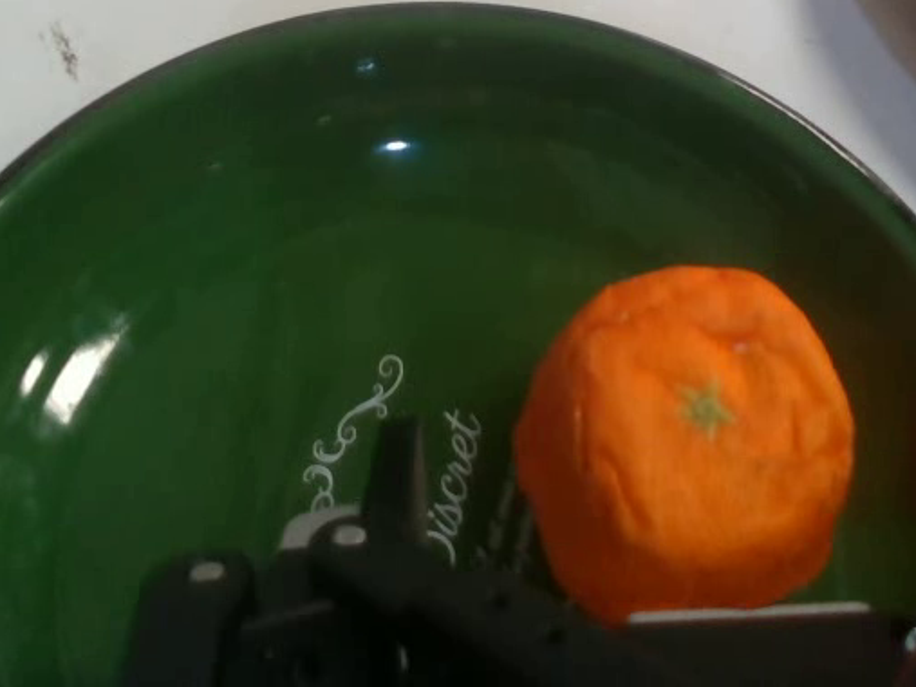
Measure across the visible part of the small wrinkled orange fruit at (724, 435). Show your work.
Physical size ≈ 6.3 cm
Opposite edges: (515, 457), (854, 422)
Size in the image = √((854 - 515)² + (457 - 422)²) = 341 px
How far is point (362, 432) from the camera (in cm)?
22.8
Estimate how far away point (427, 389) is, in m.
0.23
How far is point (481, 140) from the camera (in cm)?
25.4
